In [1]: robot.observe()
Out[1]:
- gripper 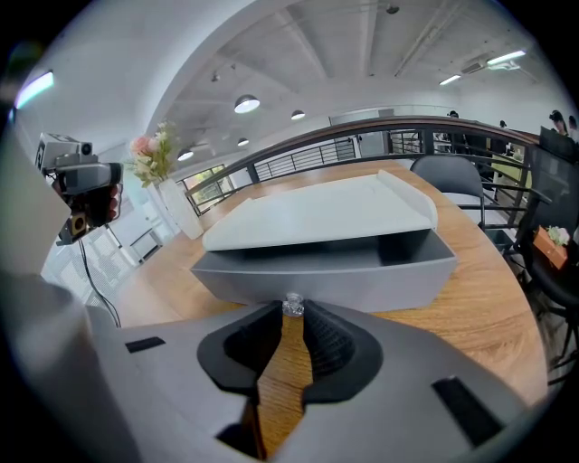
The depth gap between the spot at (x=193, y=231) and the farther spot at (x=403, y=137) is 270 cm.
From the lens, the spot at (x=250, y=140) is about 562 cm away.
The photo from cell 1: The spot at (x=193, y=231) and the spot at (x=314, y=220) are 46 cm apart.
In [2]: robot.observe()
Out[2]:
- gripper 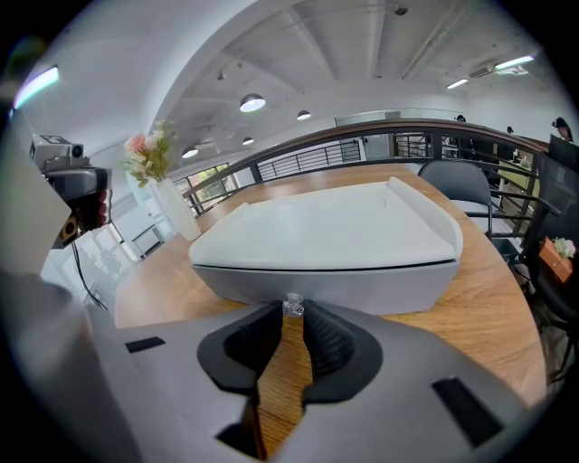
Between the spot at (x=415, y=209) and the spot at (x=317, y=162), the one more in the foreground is the spot at (x=415, y=209).
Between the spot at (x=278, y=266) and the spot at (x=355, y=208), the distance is 9 cm.
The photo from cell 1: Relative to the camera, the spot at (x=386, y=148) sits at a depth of 484 cm.
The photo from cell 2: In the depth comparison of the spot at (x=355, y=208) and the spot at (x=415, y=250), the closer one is the spot at (x=415, y=250).
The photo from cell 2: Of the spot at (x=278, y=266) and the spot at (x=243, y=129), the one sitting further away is the spot at (x=243, y=129).
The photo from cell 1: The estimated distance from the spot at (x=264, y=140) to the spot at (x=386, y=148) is 567 cm.
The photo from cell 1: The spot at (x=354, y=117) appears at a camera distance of 484 cm.
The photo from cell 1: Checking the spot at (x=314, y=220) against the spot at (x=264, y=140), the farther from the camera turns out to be the spot at (x=264, y=140).
